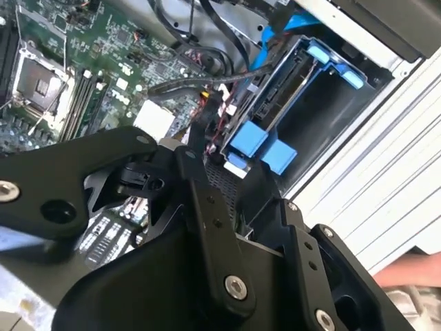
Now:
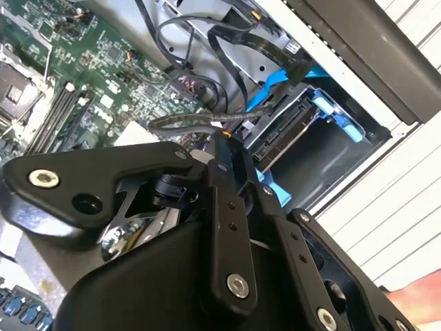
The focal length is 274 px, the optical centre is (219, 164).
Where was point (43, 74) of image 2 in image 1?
[63, 65]
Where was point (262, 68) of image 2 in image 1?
[260, 28]
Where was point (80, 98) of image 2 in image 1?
[98, 83]
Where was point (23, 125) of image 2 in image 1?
[53, 115]
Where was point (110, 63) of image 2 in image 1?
[120, 46]
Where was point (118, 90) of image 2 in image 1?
[131, 72]
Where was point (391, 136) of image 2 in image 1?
[393, 78]
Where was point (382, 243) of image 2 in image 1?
[412, 202]
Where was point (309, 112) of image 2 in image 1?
[306, 64]
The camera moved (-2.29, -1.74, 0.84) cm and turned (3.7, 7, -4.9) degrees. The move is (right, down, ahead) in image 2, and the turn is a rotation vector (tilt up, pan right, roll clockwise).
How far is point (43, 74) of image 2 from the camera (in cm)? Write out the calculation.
In image 1: (63, 65)
Lens distortion: small
Without the rotation = (63, 65) rotated by (-3.7, -7, 4.9) degrees = (29, 63)
Shift in x = 29 - 43 = -14 px
Pixels from centre = 29 - 219 = -190 px
Depth = (focal length * move right - pixels from centre * move ahead) / shift = (274 * (-2.29) - (-190) * 0.84) / (-14) = (-627.46 - (-159.6)) / (-14) = -467.86 / (-14) = 33.4 cm
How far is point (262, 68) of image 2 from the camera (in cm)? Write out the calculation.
In image 1: (260, 28)
Lens distortion: small
Without the rotation = (260, 28) rotated by (-3.7, -7, 4.9) degrees = (236, 53)
Shift in x = 236 - 262 = -26 px
Pixels from centre = 236 - 219 = 17 px
Depth = (focal length * move right - pixels from centre * move ahead) / shift = (274 * (-2.29) - 17 * 0.84) / (-26) = (-627.46 - 14.28) / (-26) = -641.74 / (-26) = 24.7 cm
